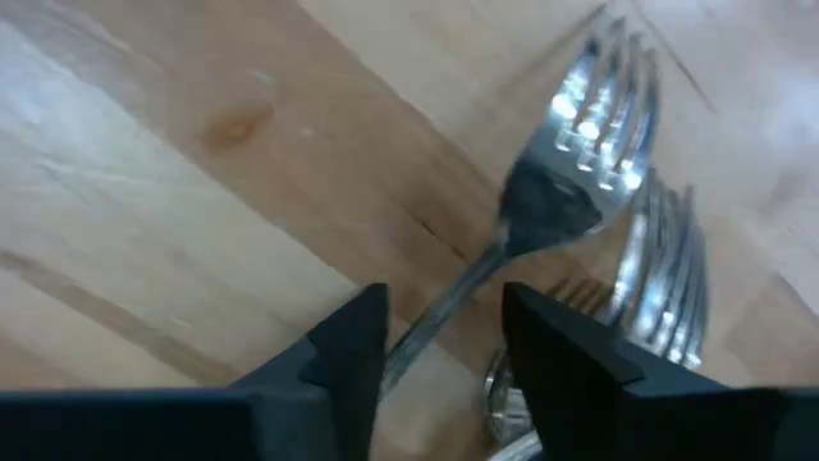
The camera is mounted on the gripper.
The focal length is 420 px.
(1) What horizontal-and-vertical displacement aligns the gripper with the utensil handle located at (x=419, y=334)?
Solution: You'd go 8 millimetres to the left and 10 millimetres down.
(2) What depth would a depth sensor at the camera report for the silverware located at (x=581, y=165)?
Solution: Its depth is about 98 millimetres.
(3) How far apart sideways are the gripper tips and the silverware located at (x=581, y=165), and in what direction?
Solution: Best guess: 30 millimetres to the right.
(4) How far up or down in the gripper frame must the TCP shift to be aligned with the silverware located at (x=581, y=165)?
Solution: Go 36 millimetres up.
